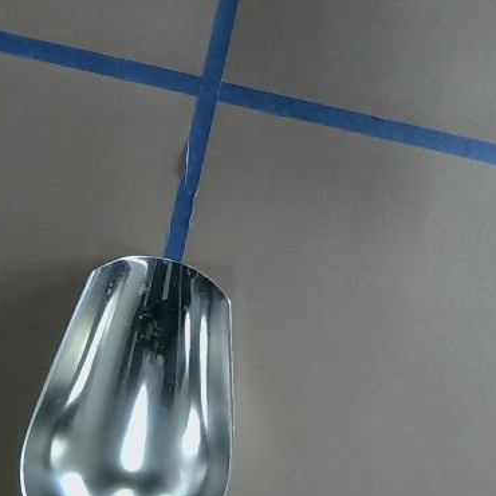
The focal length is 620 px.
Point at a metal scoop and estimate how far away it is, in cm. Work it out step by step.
Position in the image: (126, 452)
Edges: (28, 430), (231, 448)
Apparent span = √((231 − 28)² + (448 − 430)²) = 204 px
Real span ≈ 9.8 cm
Depth = focal length × real span ÷ apparent span = 620 × 9.8 ÷ 204 = 29.8 cm
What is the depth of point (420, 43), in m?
0.322
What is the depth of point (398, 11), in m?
0.320
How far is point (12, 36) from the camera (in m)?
0.312
